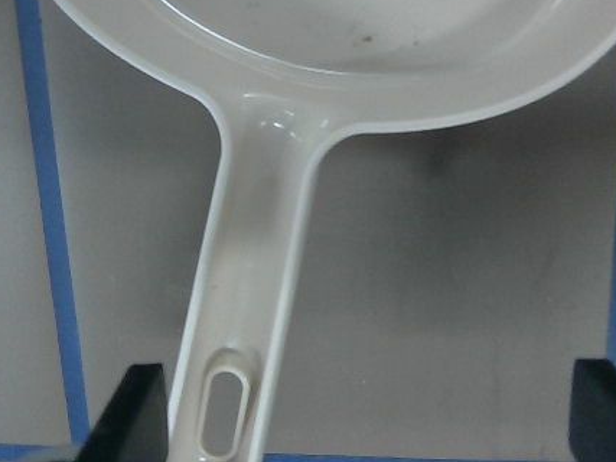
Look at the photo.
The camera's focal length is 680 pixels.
1. Along the optical axis, what's the offset from point (608, 436) to point (561, 119), in centimetres?
13.3
2. Along the optical axis, what's the offset from point (248, 361) to point (453, 58), in centimetres?
3.6
3. Along the optical axis, what's the offset from point (524, 98) to point (308, 312), in centimetres?
8.7
4. Guess how far point (378, 54) is from the lens. Use centimetres.
25.5
5. What's the spatial distance between point (608, 436) and point (378, 54), in centimetres?
17.0
6. Report the point-to-point distance between point (561, 119) and point (248, 361). Use centimetres.
15.0
7. Please give distance of point (453, 58) from point (308, 312). Use centimetres.
12.0
